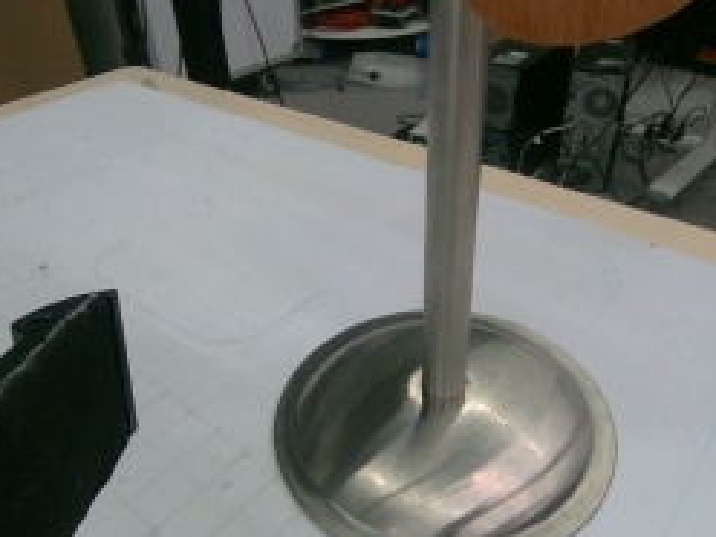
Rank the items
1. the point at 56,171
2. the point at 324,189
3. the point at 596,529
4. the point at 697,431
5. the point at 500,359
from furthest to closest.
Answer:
1. the point at 56,171
2. the point at 324,189
3. the point at 500,359
4. the point at 697,431
5. the point at 596,529

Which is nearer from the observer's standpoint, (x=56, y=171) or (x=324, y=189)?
(x=324, y=189)

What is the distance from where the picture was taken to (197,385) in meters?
0.304

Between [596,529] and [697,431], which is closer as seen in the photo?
[596,529]

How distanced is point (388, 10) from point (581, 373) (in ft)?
9.815

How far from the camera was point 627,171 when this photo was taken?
72.64 inches

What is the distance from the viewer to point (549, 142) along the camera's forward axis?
1.740 meters

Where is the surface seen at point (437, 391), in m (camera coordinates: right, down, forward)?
(0.034, 0.052, 0.265)

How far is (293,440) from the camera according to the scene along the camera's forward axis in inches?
10.58

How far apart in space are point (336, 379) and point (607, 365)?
13.1cm

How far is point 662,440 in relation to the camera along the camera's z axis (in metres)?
0.262

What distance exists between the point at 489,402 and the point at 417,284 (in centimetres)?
10.4

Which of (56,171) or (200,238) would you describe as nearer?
(200,238)

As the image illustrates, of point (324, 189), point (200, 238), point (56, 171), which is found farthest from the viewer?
point (56, 171)

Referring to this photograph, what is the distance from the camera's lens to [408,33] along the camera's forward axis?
9.504 feet

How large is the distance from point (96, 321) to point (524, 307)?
0.288m

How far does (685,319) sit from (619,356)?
0.051m

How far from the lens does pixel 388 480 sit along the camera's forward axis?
0.246 metres

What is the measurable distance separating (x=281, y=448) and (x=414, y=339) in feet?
0.293

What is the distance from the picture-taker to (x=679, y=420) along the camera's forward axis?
0.888 feet

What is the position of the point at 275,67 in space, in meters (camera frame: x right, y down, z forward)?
(-0.368, -0.899, 2.847)

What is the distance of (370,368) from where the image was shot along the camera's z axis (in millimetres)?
301

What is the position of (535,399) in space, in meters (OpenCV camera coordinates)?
(0.079, 0.059, 0.277)
